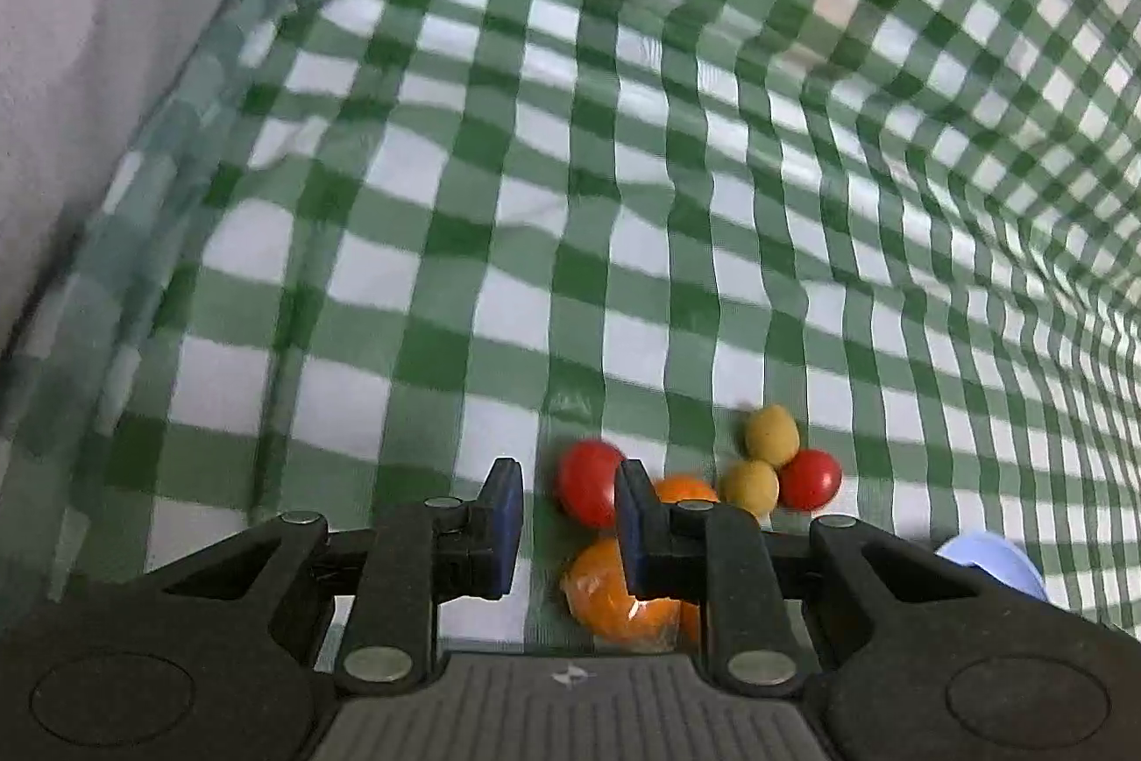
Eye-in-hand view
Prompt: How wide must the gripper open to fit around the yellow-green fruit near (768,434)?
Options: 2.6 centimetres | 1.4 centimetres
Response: 2.6 centimetres

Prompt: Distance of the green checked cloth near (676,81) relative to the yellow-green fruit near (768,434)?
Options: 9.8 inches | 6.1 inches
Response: 9.8 inches

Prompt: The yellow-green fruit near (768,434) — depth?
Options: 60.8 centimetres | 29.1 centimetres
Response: 29.1 centimetres

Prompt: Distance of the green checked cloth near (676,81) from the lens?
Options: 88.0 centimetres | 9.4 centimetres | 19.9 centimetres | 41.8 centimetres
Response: 41.8 centimetres

